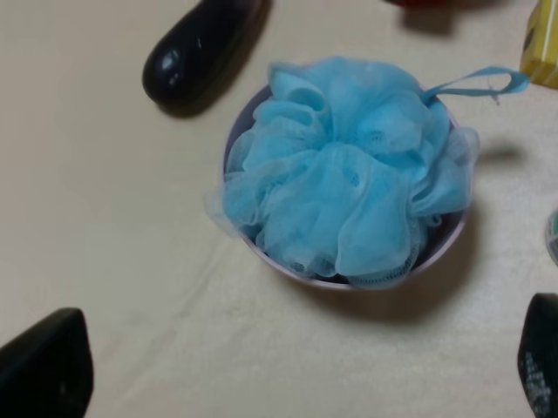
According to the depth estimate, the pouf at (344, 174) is 262 mm from the camera.
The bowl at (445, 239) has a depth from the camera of 297 mm.
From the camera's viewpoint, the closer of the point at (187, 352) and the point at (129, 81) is the point at (187, 352).
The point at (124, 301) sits 355 mm from the camera.
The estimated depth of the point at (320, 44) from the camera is 429 mm.
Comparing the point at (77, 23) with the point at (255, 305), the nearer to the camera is the point at (255, 305).
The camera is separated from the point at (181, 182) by 386 mm.
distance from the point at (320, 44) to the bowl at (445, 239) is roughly 208 mm
